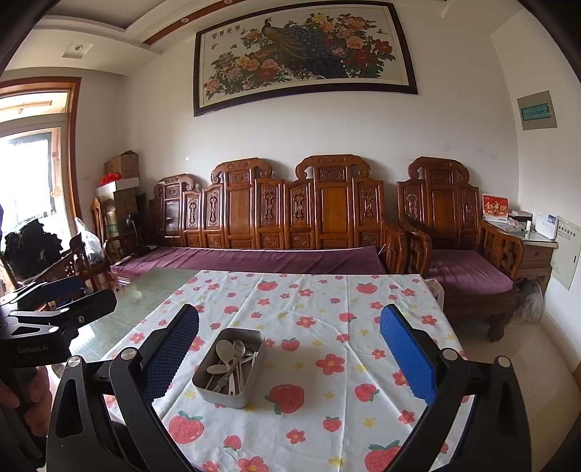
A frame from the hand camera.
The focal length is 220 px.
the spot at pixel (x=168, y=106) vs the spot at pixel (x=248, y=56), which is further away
the spot at pixel (x=168, y=106)
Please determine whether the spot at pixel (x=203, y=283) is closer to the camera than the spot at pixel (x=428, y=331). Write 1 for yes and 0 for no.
0
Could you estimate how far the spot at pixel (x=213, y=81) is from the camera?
around 5 feet
